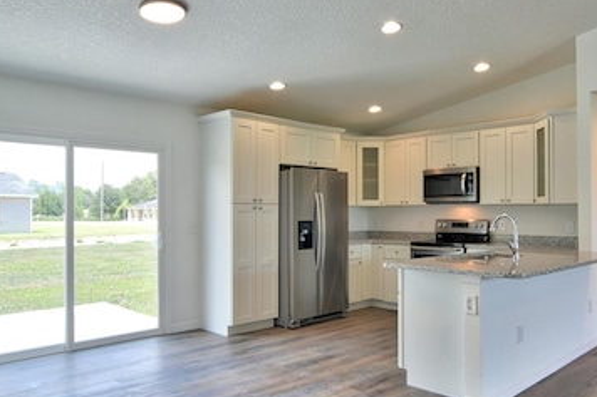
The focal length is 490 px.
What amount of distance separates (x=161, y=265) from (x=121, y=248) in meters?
0.44

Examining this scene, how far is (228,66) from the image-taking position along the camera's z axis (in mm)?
4609

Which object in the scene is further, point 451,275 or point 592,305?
point 592,305

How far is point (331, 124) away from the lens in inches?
274

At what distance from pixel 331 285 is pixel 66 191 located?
2969 mm

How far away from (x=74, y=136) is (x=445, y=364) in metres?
3.92

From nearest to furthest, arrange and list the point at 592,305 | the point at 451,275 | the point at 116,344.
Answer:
the point at 451,275 → the point at 592,305 → the point at 116,344

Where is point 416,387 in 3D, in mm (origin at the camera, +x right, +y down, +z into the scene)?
(881, 1398, 3526)

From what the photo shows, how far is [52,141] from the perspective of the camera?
16.1 feet

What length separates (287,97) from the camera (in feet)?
18.6

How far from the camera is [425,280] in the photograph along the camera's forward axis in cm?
350

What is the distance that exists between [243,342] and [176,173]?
1.97m

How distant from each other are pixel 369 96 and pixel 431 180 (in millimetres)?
1389

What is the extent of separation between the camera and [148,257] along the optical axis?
18.0 feet

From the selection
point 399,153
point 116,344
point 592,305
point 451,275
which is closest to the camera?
point 451,275

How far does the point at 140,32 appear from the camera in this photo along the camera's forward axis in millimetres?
3846

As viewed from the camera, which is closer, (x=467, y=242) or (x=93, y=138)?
(x=93, y=138)

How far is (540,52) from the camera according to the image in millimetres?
4861

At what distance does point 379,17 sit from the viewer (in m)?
3.86

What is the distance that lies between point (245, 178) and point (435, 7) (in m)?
2.67

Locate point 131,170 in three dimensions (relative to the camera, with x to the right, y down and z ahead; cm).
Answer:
(-170, -29, 537)

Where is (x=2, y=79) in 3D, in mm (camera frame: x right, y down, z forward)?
(-2495, -1018, 4569)
